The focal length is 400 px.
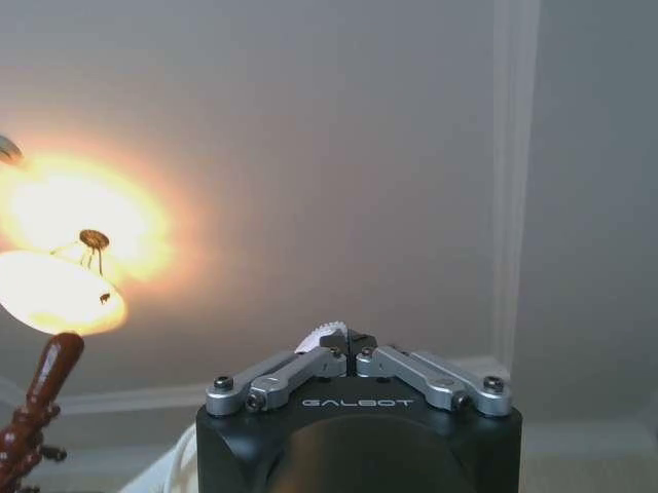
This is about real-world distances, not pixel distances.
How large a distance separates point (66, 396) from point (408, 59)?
12.557 ft

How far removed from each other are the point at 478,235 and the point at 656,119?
77.5 centimetres

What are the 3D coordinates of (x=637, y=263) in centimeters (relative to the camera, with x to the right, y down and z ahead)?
(144.0, 6.6, 182.4)

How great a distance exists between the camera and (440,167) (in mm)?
1633

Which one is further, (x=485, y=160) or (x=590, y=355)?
(x=590, y=355)

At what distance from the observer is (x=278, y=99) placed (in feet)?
4.737

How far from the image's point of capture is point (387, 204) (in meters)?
1.787

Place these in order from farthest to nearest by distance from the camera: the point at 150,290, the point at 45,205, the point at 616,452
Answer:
the point at 616,452 → the point at 150,290 → the point at 45,205

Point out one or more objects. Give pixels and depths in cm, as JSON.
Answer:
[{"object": "round lamp", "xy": [57, 282], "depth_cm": 162.8}]

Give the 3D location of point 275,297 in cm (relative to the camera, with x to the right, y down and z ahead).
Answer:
(-28.1, 27.9, 232.8)

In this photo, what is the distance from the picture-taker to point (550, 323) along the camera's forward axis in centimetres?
219.9

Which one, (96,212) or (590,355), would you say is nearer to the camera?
(96,212)

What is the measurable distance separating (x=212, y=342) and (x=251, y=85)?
185.9cm

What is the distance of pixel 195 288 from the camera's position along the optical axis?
2293 mm

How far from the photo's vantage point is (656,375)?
2569mm

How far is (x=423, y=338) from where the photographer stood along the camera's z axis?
8.456ft

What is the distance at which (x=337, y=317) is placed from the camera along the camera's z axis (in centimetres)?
240.1

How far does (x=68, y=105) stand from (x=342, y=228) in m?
1.206
